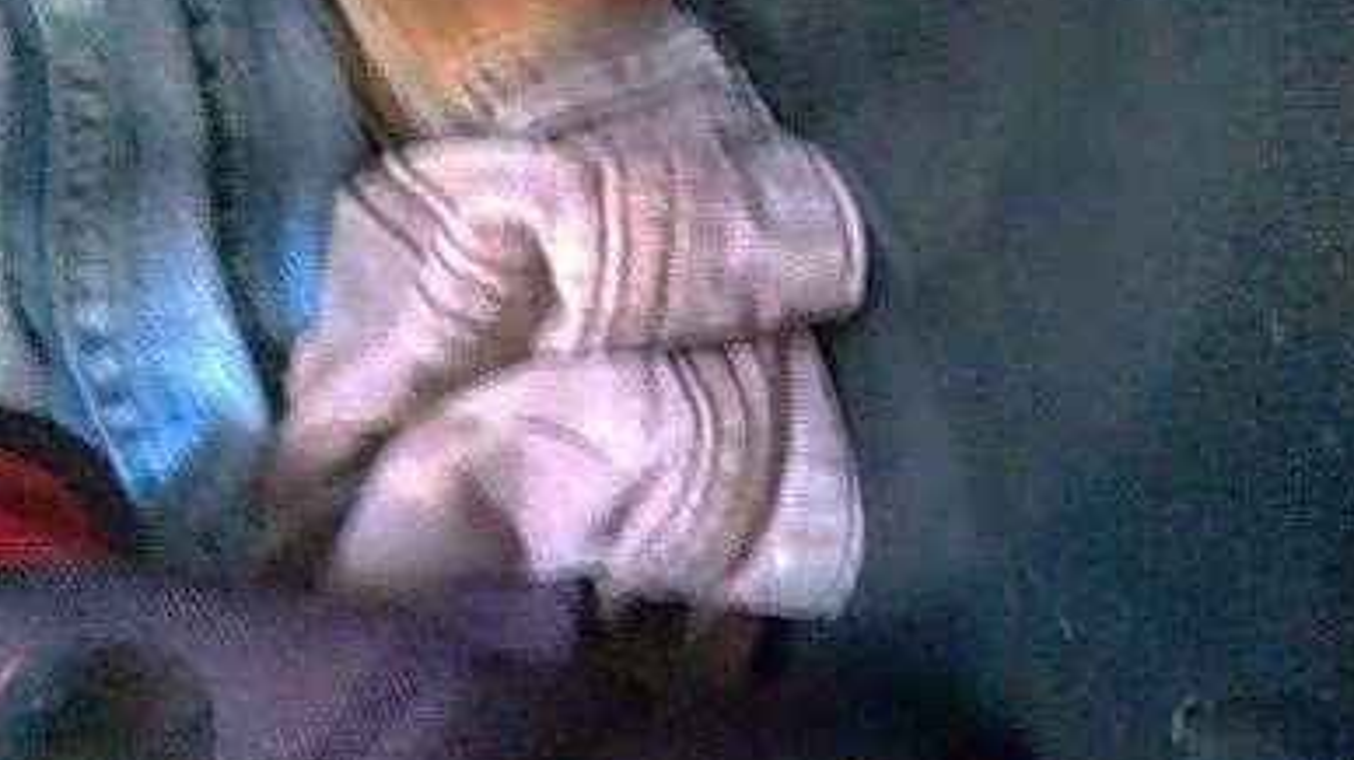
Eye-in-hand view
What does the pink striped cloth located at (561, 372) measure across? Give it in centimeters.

~7.3 cm

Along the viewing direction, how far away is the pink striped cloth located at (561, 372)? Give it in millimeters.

~192 mm

